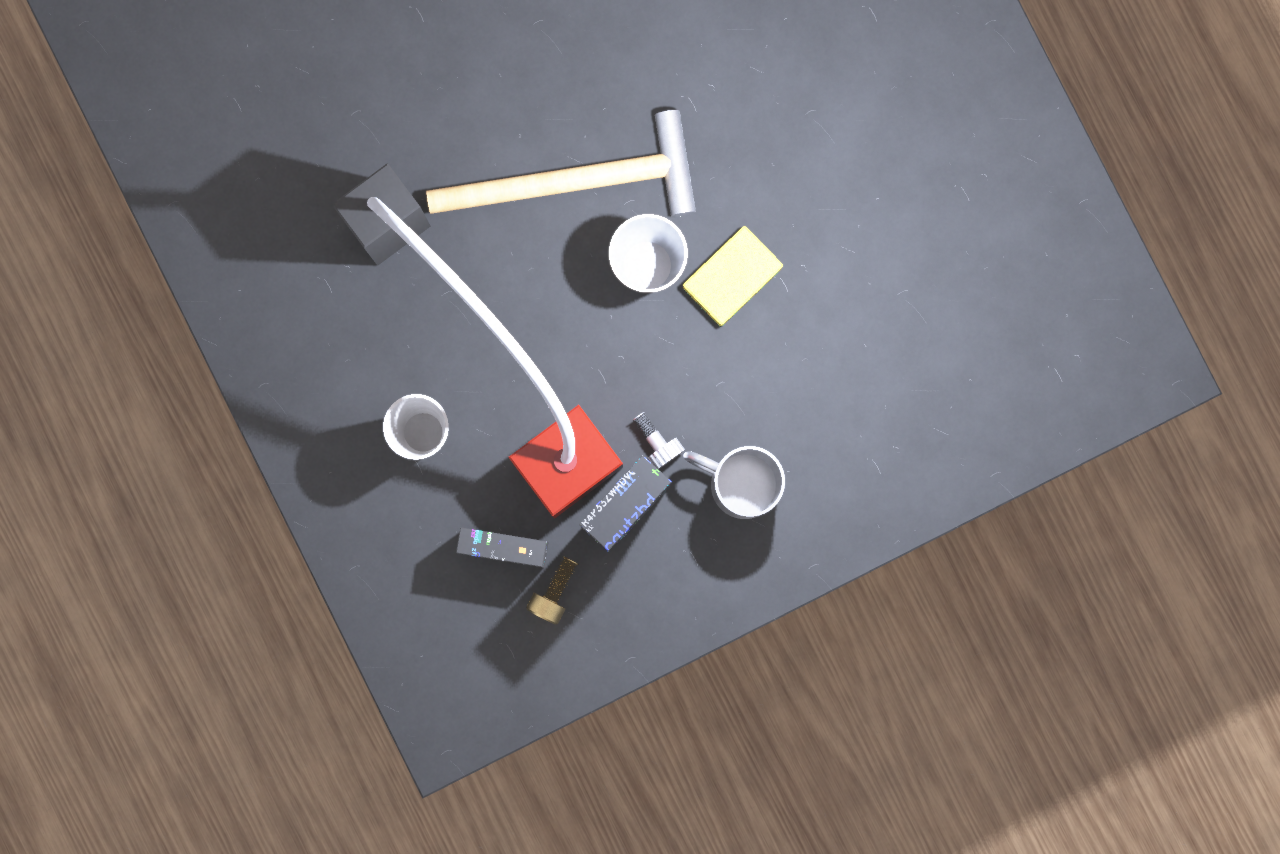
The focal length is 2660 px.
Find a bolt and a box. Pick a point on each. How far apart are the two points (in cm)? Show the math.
Bolt: at (549, 601), depth ≈ 278.3 cm
Box: at (502, 547), depth ≈ 275.3 cm
Difference in the image plane ≈ 7.5 cm
Depth difference = 278.3 - 275.3 = 3.0 cm
Straight-line distance = sqrt(difference in the image plane^2 + depth difference^2) = sqrt(7.5^2 + 3.0^2) = 8.1 cm
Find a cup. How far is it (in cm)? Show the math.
Position in the image: (648, 253)
Opposite edges: (609, 253), (686, 253)
Apparent size = 686 - 609 = 77 px
Physical size ≈ 8.0 cm
Depth = focal length * physical size / apparent size = 2660 * 8.0 / 77 = 276.4 cm
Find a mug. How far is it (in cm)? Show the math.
Position in the image: (743, 480)
Opposite edges: (733, 450), (738, 517)
Apparent size = sqrt((738 - 733)^2 + (517 - 450)^2) = 67 px
Physical size ≈ 7.1 cm
Depth = focal length * physical size / apparent size = 2660 * 7.1 / 67 = 281.9 cm
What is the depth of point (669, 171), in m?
2.824
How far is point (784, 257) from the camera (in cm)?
284.4
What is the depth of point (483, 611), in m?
2.819
